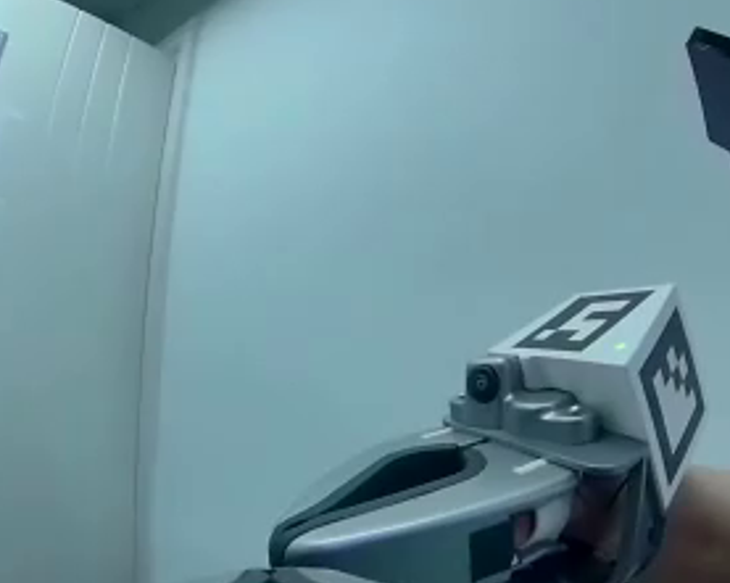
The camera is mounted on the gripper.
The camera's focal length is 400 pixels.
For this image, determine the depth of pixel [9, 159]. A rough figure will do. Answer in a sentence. Seen from the camera, pixel [9, 159] lies at a depth of 68 cm.
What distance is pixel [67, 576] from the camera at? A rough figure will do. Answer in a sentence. Looking through the camera, pixel [67, 576] is about 62 cm away.
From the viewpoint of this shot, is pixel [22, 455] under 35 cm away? nope
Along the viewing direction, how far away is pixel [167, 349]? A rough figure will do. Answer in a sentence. The camera is separated from pixel [167, 349] by 89 cm.
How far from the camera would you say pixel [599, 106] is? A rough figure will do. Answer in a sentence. The depth at pixel [599, 106] is 63 cm.
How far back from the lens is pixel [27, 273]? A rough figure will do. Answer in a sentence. The distance between the camera and pixel [27, 273] comes out to 69 cm.
